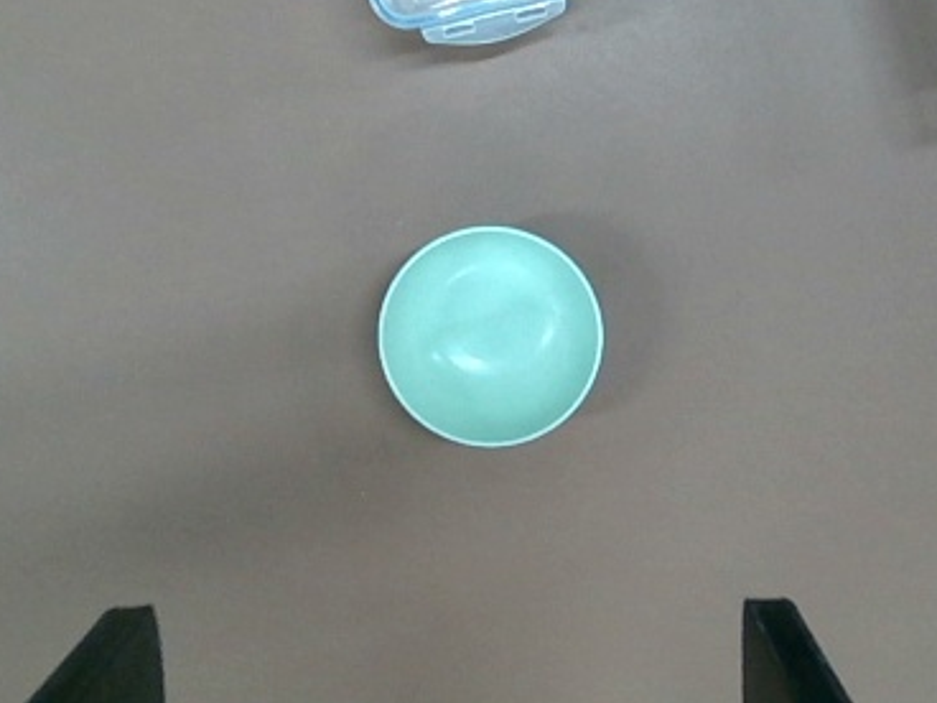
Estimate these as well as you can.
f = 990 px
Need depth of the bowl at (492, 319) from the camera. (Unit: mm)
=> 631 millimeters
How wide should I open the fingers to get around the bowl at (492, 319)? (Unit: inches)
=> 5.5 inches
